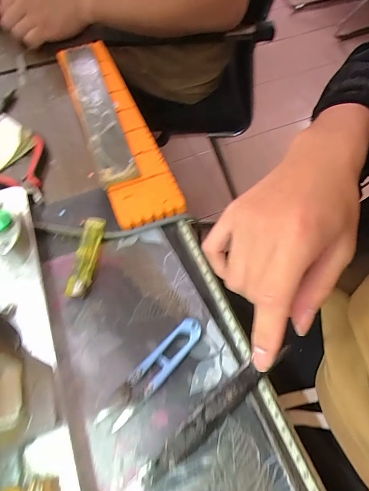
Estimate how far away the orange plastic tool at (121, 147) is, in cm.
41.0
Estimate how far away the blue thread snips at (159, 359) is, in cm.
26.1
